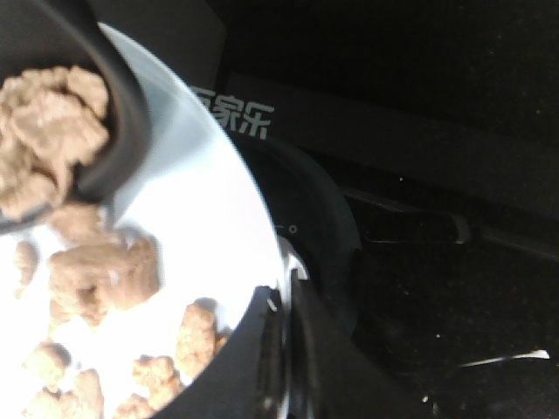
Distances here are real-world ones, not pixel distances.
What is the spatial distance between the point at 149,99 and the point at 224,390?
9.7 centimetres

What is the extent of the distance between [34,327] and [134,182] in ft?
0.227

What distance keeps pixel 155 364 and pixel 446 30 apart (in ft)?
0.539

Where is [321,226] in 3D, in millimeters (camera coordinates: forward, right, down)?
(180, 19, 11)

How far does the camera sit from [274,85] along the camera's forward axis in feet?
0.621

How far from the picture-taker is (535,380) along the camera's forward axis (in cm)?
15.2

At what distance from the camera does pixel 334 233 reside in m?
0.178

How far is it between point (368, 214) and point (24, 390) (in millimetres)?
146

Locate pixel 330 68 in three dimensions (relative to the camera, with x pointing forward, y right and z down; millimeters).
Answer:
(182, 23, -55)

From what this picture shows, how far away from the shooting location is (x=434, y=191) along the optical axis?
6.60 inches

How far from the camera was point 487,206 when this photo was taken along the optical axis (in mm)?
162

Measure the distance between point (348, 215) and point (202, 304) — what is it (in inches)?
2.75

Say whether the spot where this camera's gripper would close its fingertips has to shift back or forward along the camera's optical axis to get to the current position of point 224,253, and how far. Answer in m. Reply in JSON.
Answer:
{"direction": "forward", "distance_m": 0.022}

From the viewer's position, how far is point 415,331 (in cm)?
16.5

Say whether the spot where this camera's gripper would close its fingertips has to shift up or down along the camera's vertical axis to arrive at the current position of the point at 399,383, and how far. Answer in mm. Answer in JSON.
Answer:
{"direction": "down", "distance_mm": 39}

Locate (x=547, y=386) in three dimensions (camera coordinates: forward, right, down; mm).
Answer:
(151, 94, 65)

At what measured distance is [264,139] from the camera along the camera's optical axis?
18.9 cm

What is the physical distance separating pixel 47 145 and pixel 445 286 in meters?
0.146

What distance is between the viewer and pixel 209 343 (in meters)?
0.138

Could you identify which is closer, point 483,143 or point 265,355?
point 265,355

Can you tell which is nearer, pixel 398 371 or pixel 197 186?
pixel 197 186

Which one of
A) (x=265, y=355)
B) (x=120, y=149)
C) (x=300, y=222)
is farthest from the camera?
(x=300, y=222)

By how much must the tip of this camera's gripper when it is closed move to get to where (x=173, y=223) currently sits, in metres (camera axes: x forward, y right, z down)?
(0.027, -0.037, -0.024)

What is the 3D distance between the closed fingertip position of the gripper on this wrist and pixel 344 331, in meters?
0.066

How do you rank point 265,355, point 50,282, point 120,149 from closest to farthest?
point 265,355, point 120,149, point 50,282

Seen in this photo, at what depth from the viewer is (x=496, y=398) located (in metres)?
0.155
